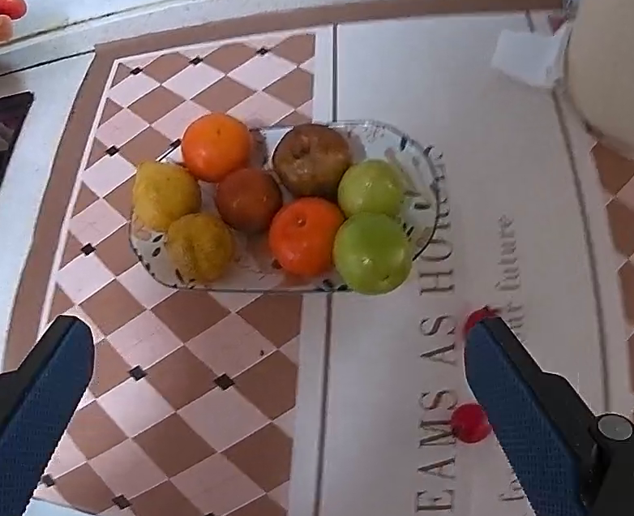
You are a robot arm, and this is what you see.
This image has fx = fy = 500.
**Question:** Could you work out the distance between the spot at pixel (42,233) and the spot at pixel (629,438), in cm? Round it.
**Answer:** Close to 56 cm.

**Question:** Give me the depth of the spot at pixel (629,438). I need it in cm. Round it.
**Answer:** Approximately 7 cm.

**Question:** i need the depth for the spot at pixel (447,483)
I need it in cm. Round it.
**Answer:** Looks like 35 cm.

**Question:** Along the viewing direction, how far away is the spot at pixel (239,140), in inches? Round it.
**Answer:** 17 in, roughly.

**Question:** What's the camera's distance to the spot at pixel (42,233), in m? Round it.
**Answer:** Depth: 0.50 m.

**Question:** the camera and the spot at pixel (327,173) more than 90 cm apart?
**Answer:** No.

